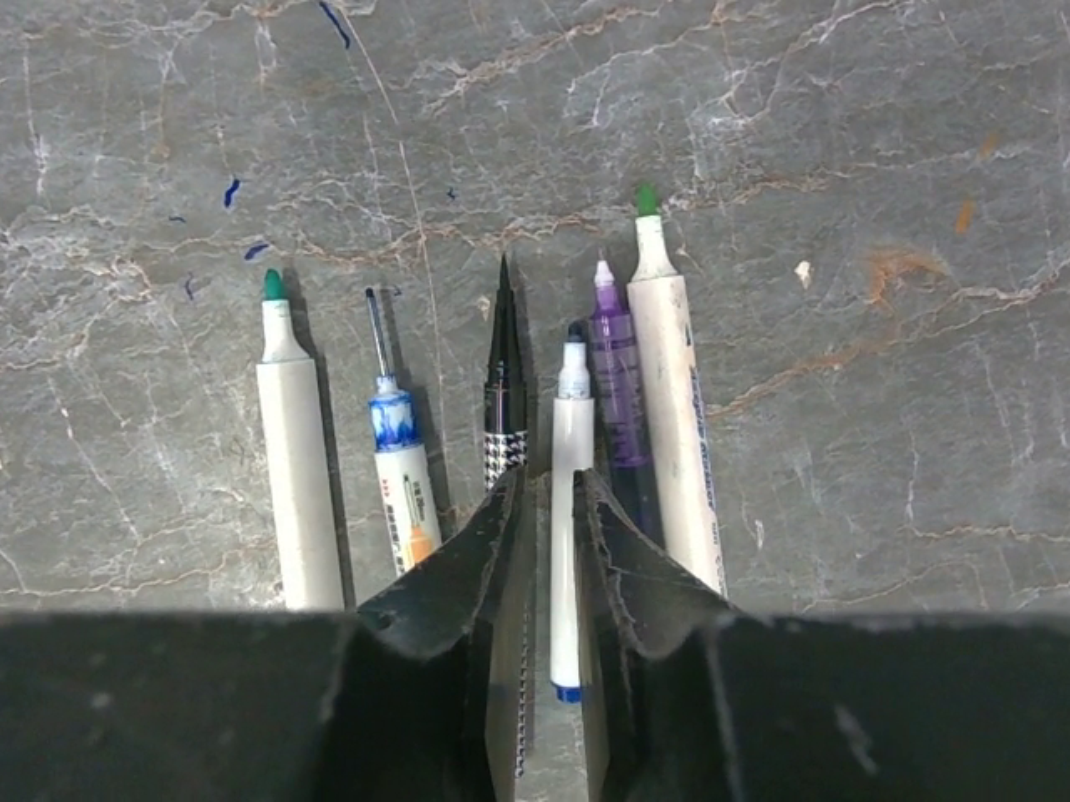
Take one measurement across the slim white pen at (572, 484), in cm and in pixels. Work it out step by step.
Real span ≈ 8.7 cm
Endpoints: (568, 704), (575, 333)
Apparent span = sqrt((575 - 568)^2 + (704 - 333)^2) = 371 px
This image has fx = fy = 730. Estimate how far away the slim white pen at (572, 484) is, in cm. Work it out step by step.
Distance = focal length * real span / apparent span = 730 * 8.7 / 371 = 17.1 cm
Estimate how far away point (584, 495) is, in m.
0.13
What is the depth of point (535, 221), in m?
0.16
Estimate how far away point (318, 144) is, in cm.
15.7
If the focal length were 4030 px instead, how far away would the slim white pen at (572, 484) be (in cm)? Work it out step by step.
Distance = focal length * real span / apparent span = 4030 * 8.7 / 371 = 94.5 cm
